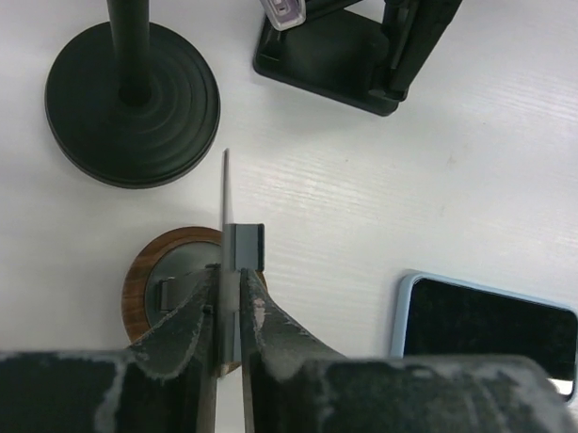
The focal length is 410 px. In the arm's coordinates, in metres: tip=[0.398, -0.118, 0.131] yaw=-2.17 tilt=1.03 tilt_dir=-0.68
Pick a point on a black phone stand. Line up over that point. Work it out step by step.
Black phone stand: at (352, 58)
Where the gripper would land: (229, 278)
Error right in the image ≈ 0.108 m
Error up in the image ≈ 0.163 m
Image right, in the arm's axes = (cos(yaw), sin(yaw)) = (cos(-2.17), sin(-2.17)) = (-0.564, -0.826)
Image up, in the arm's axes = (-sin(yaw), cos(yaw)) = (0.826, -0.564)
Move = error right × image right + error up × image up = 0.108 × (-0.564, -0.826) + 0.163 × (0.826, -0.564) = (0.074, -0.181) m
New position = tip + move = (0.398, -0.118) + (0.074, -0.181) = (0.472, -0.299) m
Distance to move = √(0.074² + (-0.181)²) = 0.196 m
Lined up before the move (within 0.02 m)? 0.196 ≥ 0.02, so no
